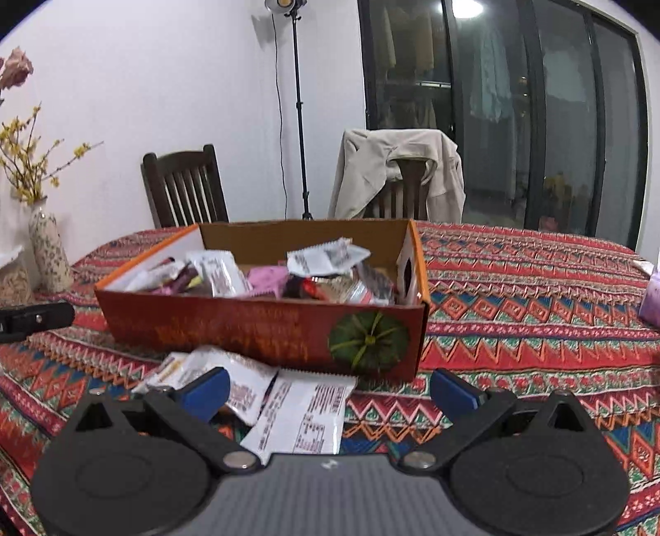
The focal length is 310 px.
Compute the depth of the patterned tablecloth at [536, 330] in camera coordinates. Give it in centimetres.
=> 26.6 centimetres
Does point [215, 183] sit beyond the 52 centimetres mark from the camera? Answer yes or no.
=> yes
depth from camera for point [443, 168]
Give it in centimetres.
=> 110.1 centimetres
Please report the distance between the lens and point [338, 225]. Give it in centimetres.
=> 40.4 centimetres
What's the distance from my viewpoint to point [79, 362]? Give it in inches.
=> 9.9 inches
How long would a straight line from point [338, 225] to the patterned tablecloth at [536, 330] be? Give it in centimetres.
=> 27.9 centimetres
